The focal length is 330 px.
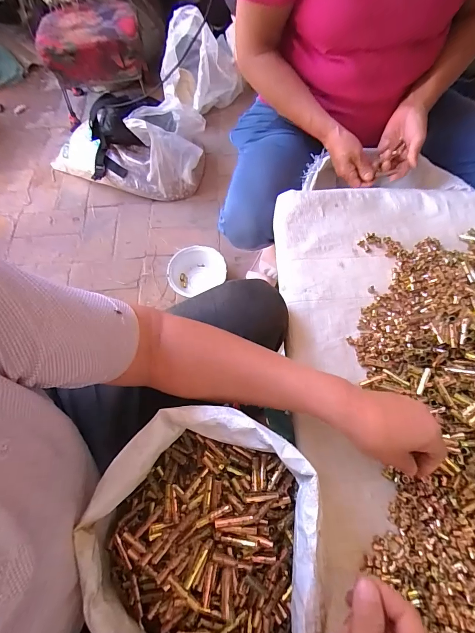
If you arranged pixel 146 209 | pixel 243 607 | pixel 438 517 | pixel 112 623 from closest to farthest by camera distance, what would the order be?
pixel 112 623
pixel 243 607
pixel 438 517
pixel 146 209

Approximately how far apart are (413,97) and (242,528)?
79.1 centimetres

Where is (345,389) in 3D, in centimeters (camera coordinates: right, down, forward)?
(11.7, 7.8, 36.1)

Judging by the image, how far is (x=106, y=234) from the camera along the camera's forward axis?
1121 millimetres

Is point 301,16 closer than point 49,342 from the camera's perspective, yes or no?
No

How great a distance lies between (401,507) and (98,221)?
1.135m

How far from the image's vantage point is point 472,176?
2.537ft

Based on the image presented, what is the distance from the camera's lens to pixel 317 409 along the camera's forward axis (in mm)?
358

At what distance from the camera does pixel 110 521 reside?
0.415 meters

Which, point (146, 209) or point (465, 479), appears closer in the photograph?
point (465, 479)

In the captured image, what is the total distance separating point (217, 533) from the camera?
0.365m

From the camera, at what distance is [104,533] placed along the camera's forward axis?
408mm

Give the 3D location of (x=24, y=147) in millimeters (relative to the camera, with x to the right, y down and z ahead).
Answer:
(-799, -638, 1261)

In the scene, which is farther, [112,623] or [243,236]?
[243,236]

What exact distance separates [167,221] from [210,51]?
57.0 cm

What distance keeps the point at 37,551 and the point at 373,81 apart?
2.696 ft

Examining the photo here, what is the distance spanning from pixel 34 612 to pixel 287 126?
31.57 inches

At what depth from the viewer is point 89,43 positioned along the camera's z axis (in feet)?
3.467

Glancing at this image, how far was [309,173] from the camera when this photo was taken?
695 mm

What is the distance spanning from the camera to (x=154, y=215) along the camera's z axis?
112.2 centimetres

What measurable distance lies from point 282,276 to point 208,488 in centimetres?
32.9

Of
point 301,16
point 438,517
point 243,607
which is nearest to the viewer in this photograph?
point 243,607

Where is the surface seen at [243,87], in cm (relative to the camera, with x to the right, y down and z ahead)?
(2.7, -93.5, 135.9)
